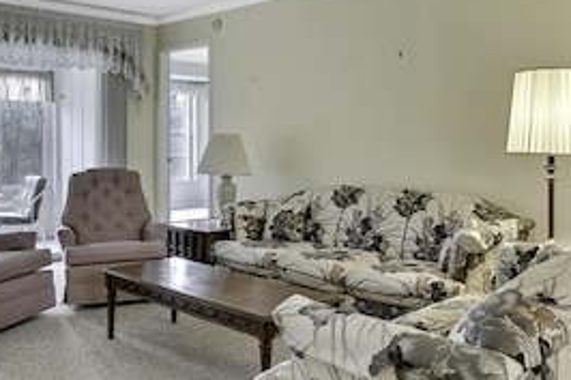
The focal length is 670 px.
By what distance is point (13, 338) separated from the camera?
13.2 ft

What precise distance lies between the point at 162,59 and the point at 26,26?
1.36 meters

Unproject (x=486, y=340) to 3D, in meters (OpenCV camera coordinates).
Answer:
(0.45, 0.34, 1.51)

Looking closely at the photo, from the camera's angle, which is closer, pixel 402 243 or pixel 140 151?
pixel 402 243

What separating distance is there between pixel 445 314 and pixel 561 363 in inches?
45.4

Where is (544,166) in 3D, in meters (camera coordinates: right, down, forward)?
(1.55, -0.14, 3.94)

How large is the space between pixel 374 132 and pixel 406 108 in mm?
325

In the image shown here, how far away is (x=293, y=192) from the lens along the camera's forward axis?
5470 mm

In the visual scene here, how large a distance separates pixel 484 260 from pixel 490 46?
1404 millimetres

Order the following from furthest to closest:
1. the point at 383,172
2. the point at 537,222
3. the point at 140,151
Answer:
the point at 140,151 > the point at 383,172 > the point at 537,222

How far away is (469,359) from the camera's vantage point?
148 centimetres

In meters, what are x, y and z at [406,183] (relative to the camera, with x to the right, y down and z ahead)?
(0.85, -0.05, 4.66)

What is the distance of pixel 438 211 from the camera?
13.6ft

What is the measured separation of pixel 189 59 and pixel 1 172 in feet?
8.58

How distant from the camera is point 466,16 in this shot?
4275 mm

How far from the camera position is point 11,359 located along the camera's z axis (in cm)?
365

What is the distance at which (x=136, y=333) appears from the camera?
4090mm

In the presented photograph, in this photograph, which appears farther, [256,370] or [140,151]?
[140,151]

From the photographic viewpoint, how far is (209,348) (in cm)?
380

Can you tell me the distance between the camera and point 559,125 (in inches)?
130

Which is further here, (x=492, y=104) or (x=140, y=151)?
(x=140, y=151)

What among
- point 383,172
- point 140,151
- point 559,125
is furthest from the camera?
point 140,151

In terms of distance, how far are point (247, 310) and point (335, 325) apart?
4.38 ft
